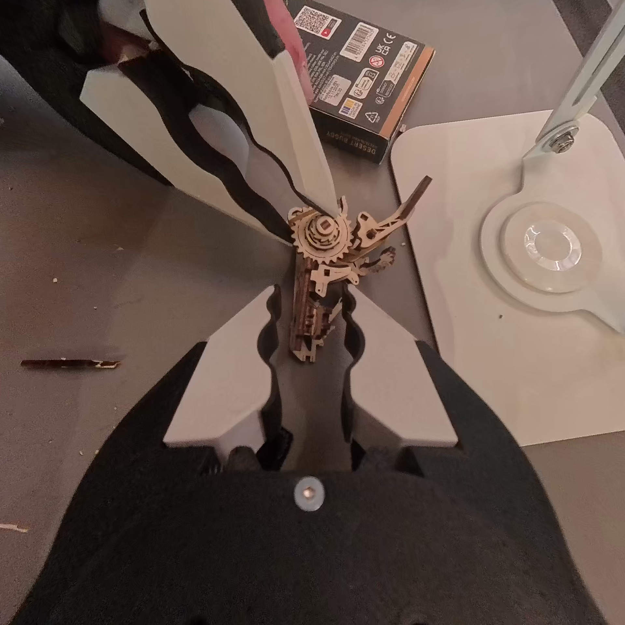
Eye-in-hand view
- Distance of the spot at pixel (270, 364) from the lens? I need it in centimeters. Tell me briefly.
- 15.1 cm, roughly.
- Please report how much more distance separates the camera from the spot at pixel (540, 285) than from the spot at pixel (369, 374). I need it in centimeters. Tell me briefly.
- Estimated 8.3 cm.
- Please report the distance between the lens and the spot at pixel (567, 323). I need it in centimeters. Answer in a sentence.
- That's 16.4 cm.
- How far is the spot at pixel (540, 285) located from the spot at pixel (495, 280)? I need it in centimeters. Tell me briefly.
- Somewhere around 2.5 cm.
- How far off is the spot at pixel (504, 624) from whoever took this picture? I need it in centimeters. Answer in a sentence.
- That's 3.6 cm.
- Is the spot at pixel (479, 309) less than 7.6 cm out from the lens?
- no
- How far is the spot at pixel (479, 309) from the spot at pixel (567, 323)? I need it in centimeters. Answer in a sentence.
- They're about 5.4 cm apart.
